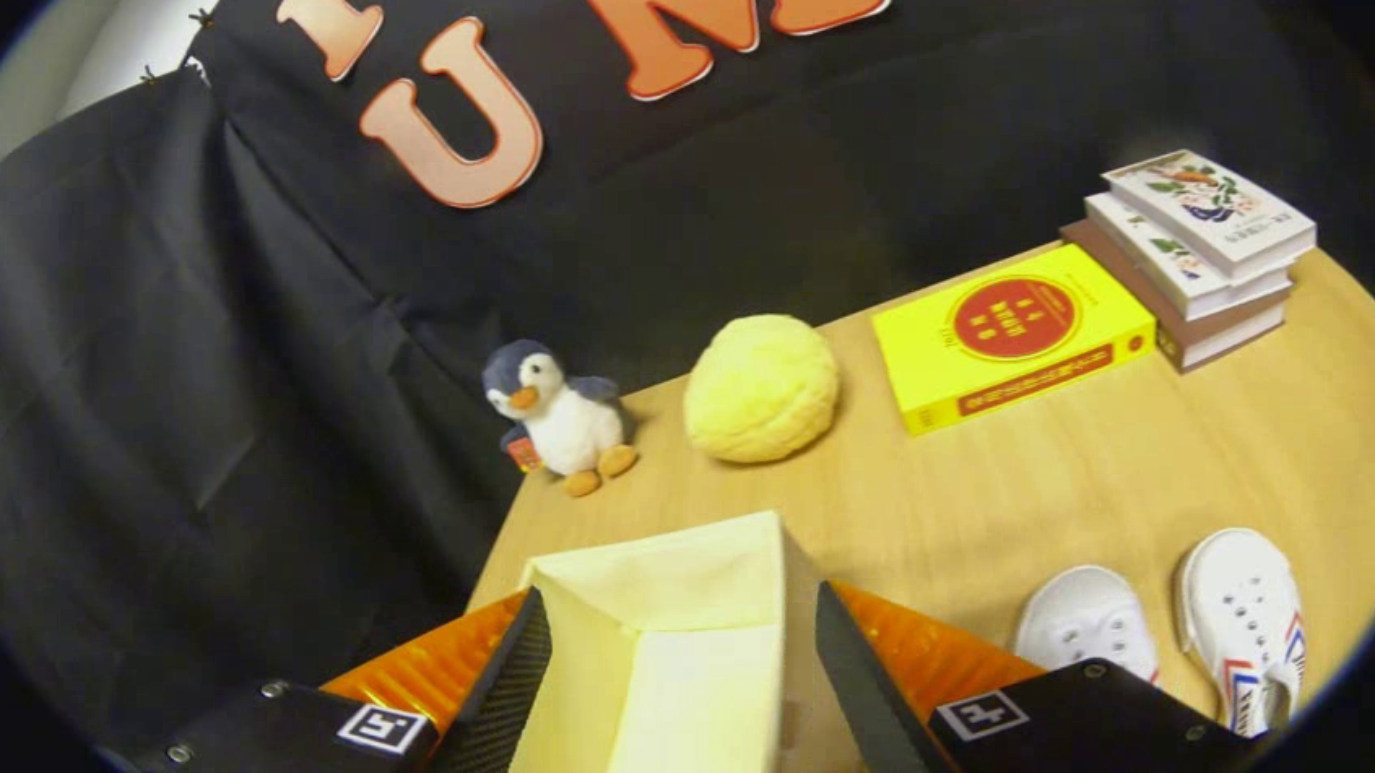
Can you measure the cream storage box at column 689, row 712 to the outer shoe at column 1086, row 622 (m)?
0.292 m
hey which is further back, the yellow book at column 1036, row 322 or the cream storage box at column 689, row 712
The yellow book
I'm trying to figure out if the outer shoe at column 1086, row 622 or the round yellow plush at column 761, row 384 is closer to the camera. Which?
The outer shoe
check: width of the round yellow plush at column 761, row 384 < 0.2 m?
Yes
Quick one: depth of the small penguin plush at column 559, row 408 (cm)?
63.5 cm
